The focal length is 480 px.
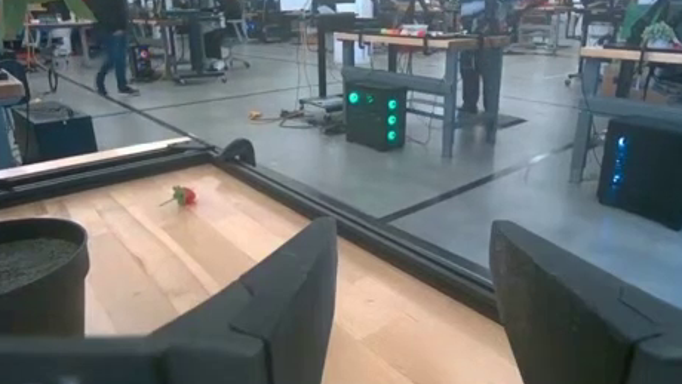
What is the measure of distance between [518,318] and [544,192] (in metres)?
2.675

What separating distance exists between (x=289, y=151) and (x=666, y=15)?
7.501 feet

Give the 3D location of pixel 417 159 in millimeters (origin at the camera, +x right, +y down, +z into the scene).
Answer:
(495, -211, 3046)

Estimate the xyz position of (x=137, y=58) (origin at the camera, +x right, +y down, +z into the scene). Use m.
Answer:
(-2.084, -1.373, 4.953)

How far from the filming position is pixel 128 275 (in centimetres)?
51.0

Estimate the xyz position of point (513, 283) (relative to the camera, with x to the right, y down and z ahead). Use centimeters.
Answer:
(3.3, 1.8, 9.1)

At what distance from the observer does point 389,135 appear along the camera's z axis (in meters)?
3.237

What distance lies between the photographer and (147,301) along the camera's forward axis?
18.29 inches

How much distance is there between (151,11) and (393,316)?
4985mm

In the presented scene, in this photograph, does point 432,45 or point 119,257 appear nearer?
point 119,257

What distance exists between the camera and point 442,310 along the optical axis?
43.2cm

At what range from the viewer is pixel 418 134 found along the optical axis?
11.632 feet

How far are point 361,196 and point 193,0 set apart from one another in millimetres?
3230

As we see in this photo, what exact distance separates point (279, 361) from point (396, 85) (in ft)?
10.771

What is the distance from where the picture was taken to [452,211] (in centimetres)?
235.3

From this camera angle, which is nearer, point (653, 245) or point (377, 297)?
point (377, 297)

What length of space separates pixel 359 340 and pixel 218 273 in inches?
7.13

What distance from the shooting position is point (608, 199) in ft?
7.917

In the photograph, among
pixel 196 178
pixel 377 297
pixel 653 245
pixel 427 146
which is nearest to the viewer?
pixel 377 297

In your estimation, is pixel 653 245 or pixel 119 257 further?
pixel 653 245

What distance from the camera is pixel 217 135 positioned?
332.3 cm

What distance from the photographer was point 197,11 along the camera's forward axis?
4.660m

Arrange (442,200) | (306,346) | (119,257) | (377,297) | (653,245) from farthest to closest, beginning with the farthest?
1. (442,200)
2. (653,245)
3. (119,257)
4. (377,297)
5. (306,346)
